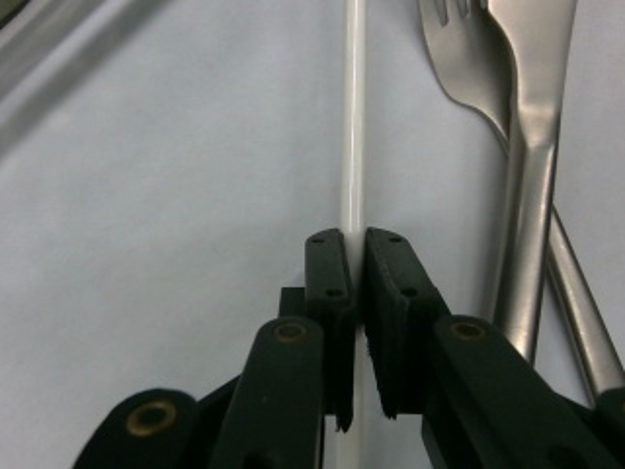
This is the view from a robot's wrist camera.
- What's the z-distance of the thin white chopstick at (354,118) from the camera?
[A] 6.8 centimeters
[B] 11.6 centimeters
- [B] 11.6 centimeters
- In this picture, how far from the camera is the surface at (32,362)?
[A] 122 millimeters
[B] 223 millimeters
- [A] 122 millimeters
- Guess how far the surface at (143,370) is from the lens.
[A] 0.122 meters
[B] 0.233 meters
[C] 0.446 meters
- [A] 0.122 meters
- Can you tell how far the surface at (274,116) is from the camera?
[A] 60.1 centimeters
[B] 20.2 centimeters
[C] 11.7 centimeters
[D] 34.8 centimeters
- [C] 11.7 centimeters
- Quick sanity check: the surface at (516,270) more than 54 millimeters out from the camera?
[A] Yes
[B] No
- [A] Yes
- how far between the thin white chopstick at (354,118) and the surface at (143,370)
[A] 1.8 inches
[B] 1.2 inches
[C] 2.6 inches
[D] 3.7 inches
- [D] 3.7 inches
